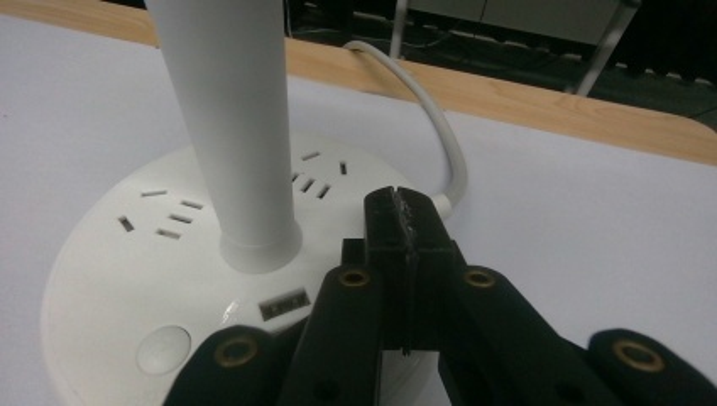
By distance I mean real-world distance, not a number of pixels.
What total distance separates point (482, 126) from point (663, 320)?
12.8 centimetres

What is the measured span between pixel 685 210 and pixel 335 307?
0.204 m

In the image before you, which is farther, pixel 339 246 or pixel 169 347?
pixel 339 246

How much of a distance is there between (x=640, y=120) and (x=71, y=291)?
35.2cm

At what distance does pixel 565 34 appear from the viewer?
54.19 inches

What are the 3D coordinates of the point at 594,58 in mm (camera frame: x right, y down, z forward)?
(886, -540, 1366)

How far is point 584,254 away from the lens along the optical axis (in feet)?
0.514

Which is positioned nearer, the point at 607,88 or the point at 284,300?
the point at 284,300

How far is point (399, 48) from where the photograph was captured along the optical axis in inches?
59.18

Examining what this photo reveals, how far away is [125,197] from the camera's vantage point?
120 millimetres

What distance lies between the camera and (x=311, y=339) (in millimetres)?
55

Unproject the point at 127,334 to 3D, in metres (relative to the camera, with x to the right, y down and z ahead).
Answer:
(-0.057, 0.032, 0.090)

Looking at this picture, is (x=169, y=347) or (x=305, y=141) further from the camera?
(x=305, y=141)

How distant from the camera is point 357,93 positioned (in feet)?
0.765

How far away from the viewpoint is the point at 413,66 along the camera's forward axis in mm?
309

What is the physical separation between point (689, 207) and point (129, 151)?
27.9 centimetres

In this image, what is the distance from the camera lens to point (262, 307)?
3.81 inches

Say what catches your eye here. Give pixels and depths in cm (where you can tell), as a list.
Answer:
- stem [232, 119]: 7.1 cm
- white cable [447, 136]
- round button [161, 349]: 8.8 cm
